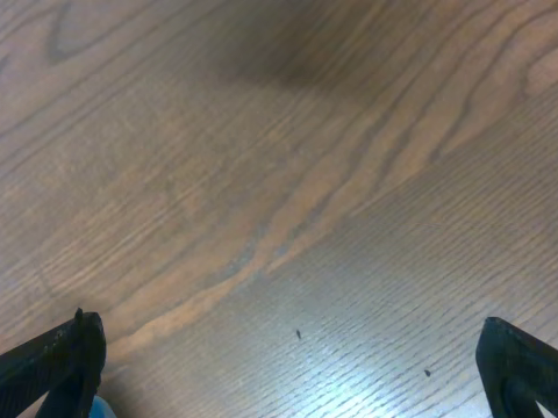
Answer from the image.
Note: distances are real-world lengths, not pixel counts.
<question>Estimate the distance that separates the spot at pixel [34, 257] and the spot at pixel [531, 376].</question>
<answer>36.5 cm.</answer>
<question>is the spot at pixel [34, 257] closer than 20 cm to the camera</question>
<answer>No.</answer>
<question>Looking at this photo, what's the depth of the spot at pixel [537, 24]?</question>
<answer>24.3 cm.</answer>
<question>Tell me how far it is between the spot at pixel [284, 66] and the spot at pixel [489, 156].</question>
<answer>15.9 cm.</answer>
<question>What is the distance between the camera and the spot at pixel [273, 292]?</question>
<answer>28.2 cm.</answer>
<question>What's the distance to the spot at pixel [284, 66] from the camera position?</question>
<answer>28.2 cm.</answer>
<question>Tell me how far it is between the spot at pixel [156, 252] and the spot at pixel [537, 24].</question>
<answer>31.8 cm.</answer>
